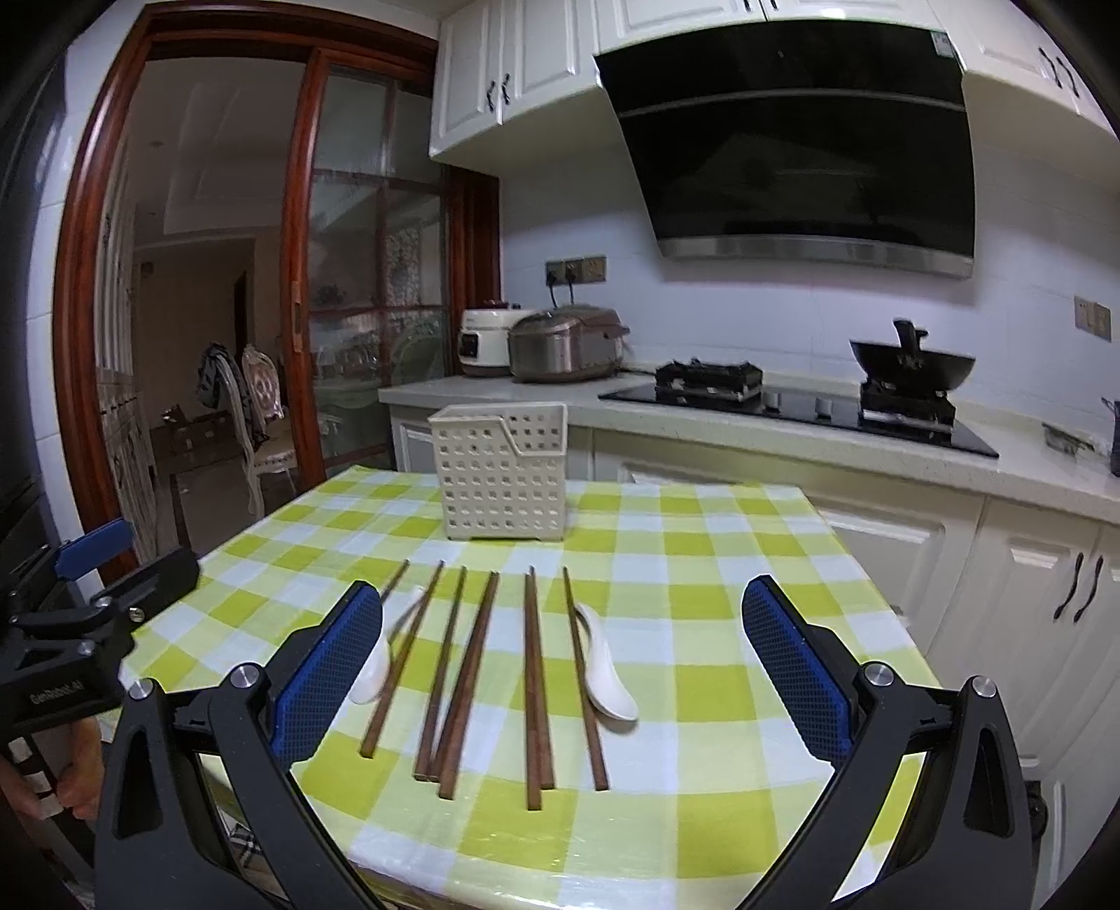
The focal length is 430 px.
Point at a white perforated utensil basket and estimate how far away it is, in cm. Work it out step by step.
Position in the image: (499, 456)
Endpoints: (437, 471), (565, 471)
Span in pixels = 565 - 437 = 128 px
Physical span ≈ 14.3 cm
Depth = focal length * physical span / span in pixels = 430 * 14.3 / 128 = 48.0 cm
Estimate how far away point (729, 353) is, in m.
1.18
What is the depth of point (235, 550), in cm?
45.0
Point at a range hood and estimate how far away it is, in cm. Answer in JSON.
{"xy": [803, 137], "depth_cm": 66.4}
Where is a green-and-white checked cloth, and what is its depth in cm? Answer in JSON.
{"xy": [713, 778], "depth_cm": 19.4}
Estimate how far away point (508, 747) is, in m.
0.23
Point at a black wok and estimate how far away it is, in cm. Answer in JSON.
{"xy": [915, 371], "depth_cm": 58.5}
